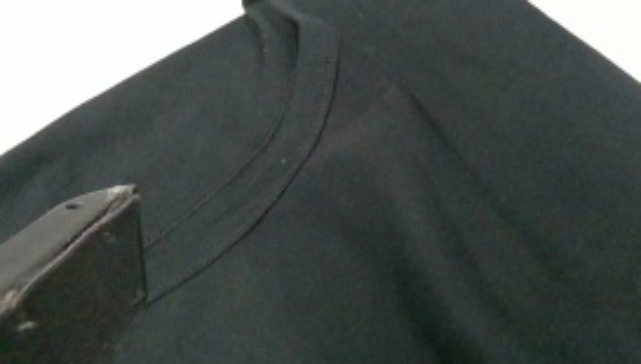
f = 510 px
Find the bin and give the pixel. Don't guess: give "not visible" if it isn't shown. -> not visible
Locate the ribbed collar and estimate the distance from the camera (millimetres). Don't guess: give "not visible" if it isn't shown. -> (297, 106), 231 millimetres
